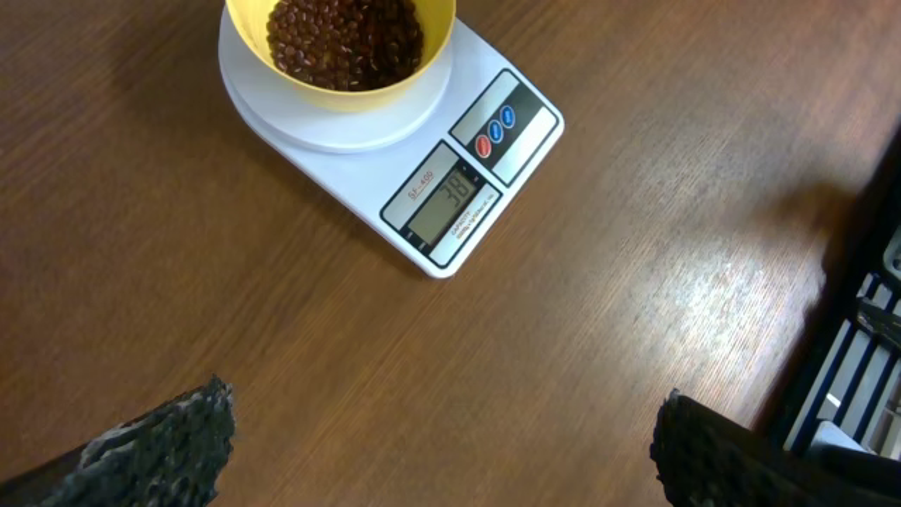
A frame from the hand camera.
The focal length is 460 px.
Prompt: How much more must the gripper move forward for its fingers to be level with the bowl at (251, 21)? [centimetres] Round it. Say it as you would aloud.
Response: twenty centimetres

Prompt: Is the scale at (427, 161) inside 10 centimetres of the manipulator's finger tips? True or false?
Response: false

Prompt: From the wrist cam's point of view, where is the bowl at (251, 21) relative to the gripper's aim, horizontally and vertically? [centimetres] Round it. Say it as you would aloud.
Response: eleven centimetres left; eight centimetres up

